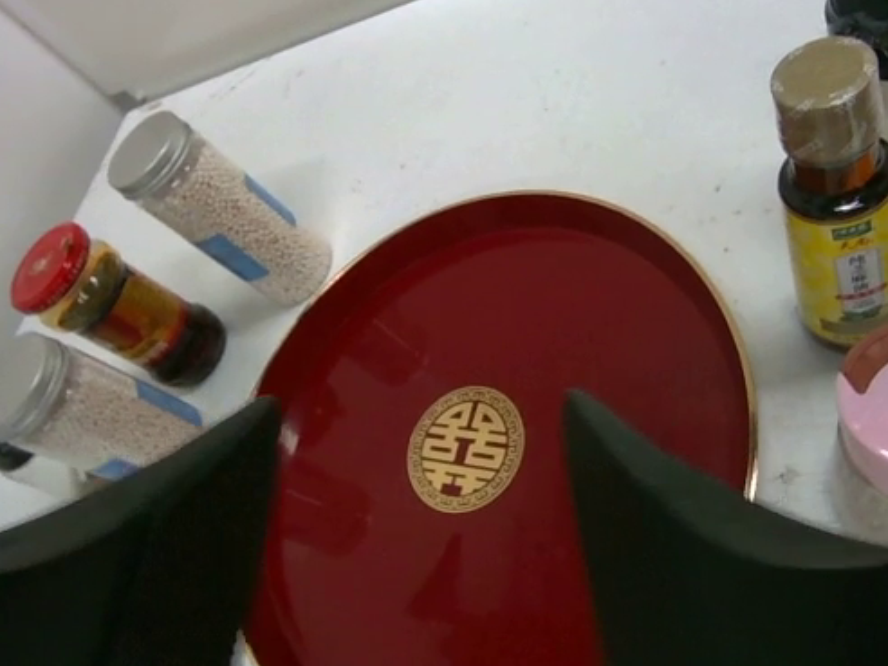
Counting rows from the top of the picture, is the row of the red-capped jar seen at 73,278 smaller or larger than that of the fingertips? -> The row number is smaller for the red-capped jar seen at 73,278.
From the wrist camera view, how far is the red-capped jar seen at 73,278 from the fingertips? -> Around 0.368 metres to the red-capped jar seen at 73,278.
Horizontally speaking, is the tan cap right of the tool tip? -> yes
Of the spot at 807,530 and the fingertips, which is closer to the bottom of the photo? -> The spot at 807,530 is nearer the bottom of the photo than the fingertips.
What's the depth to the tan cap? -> Approximately 0.201 metres.
